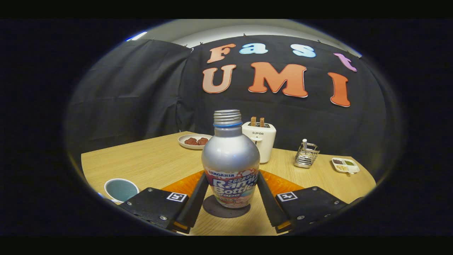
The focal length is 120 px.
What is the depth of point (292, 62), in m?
0.54
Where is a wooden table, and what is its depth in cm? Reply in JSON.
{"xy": [141, 162], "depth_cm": 29.9}
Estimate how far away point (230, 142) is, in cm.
11.1
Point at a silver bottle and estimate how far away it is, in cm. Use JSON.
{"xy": [230, 156], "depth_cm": 10.4}
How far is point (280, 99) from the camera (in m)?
0.65
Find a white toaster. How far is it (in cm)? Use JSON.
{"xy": [263, 141], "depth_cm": 40.0}
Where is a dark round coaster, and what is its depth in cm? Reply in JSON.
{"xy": [216, 211], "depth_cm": 16.6}
